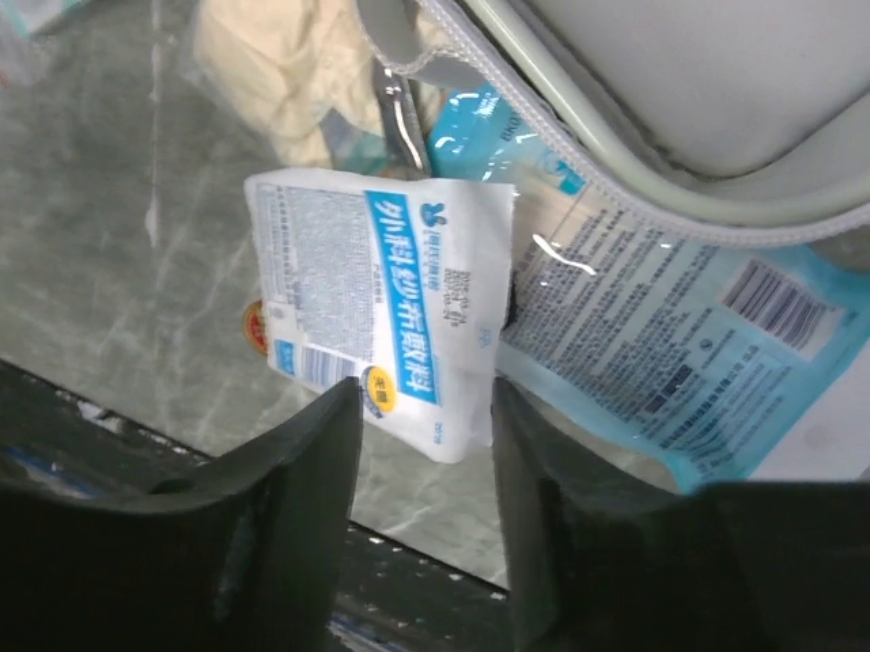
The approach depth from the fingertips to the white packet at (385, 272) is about 48 mm.
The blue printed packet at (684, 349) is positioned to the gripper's right.
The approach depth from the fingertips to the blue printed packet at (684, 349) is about 18 mm.
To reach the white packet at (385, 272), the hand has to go left.
